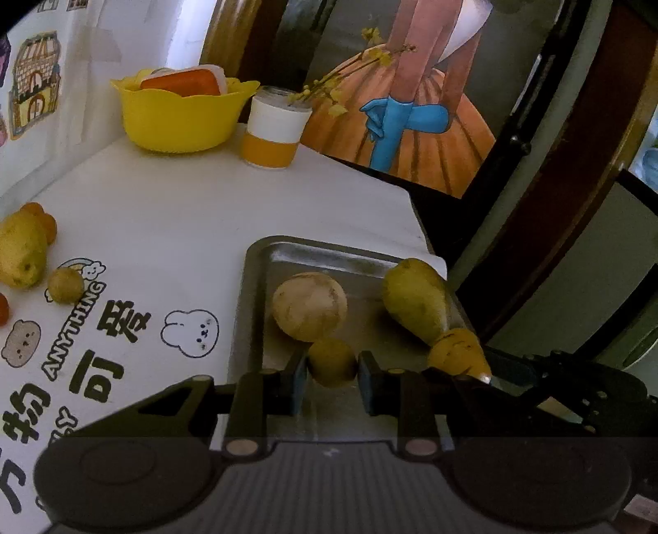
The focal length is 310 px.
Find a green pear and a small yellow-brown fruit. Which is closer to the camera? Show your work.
Green pear: pixel (415, 306), depth ≈ 22.8 cm
Small yellow-brown fruit: pixel (332, 362), depth ≈ 13.4 cm
Depths: 13.4 < 22.8
Closer to the camera: small yellow-brown fruit
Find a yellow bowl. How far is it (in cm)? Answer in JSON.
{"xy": [181, 117], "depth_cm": 28.8}
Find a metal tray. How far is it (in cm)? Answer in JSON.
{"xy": [263, 263], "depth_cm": 25.1}
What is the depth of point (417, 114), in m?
0.710
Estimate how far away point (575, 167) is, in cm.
59.7
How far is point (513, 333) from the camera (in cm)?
76.2
